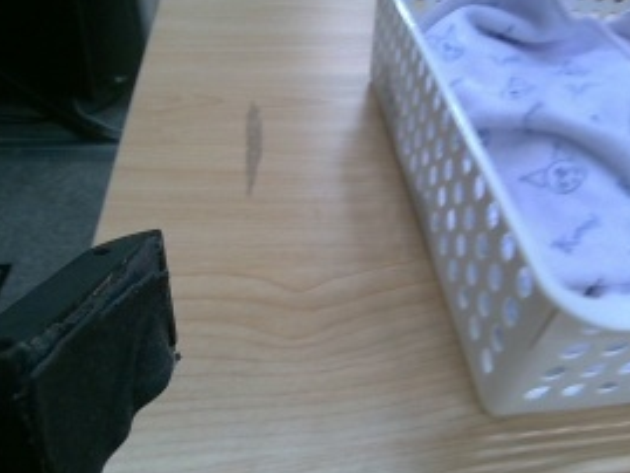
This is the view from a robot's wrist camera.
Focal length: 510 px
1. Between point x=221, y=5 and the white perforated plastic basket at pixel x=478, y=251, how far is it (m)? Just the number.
0.359
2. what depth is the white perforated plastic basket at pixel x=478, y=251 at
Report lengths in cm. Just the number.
18.4
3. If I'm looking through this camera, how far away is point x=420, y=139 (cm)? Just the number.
24.8
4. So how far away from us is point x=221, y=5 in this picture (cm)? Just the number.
44.5
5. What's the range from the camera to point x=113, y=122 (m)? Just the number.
1.324
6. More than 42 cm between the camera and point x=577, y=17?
nope
